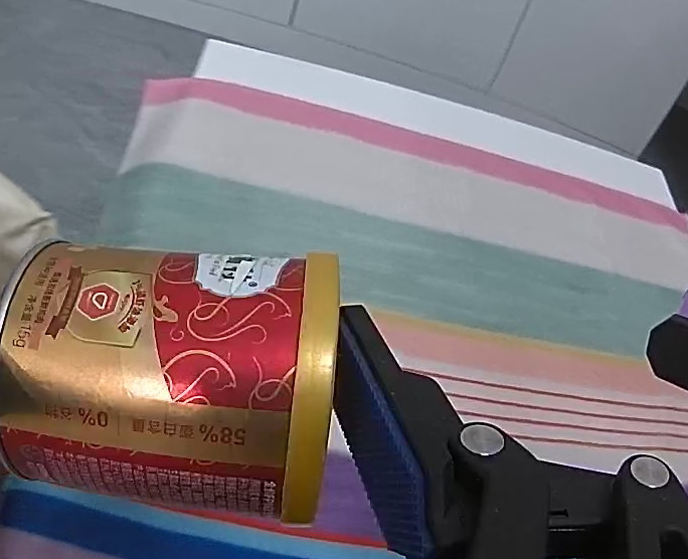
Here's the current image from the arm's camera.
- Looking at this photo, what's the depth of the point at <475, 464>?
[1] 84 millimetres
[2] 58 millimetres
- 1
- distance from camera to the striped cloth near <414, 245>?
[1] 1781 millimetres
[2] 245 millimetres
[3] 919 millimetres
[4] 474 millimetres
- 4
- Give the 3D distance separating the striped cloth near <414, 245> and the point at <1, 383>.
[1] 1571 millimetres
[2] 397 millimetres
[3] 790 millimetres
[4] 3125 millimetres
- 2
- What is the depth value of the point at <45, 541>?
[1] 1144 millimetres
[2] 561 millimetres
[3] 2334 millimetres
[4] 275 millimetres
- 4
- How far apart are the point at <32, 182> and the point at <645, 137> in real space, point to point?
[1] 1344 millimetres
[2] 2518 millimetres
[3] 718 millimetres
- 1
